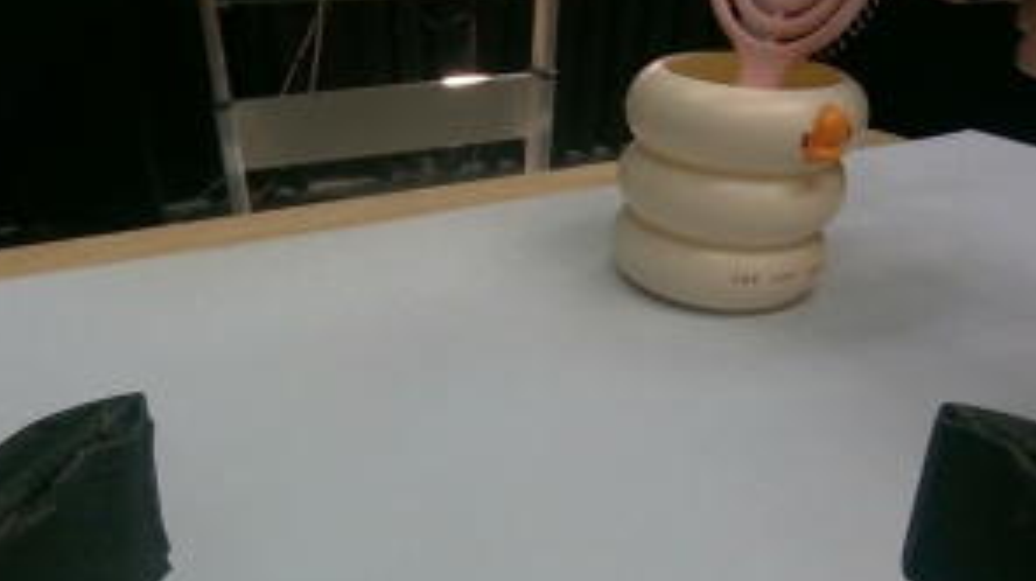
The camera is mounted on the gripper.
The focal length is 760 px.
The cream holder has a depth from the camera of 31.9 centimeters.
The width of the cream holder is 9.7 centimeters.
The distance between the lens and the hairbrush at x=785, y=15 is 30.7 centimeters.
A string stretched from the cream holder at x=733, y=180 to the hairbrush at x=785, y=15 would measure 6.7 centimeters.
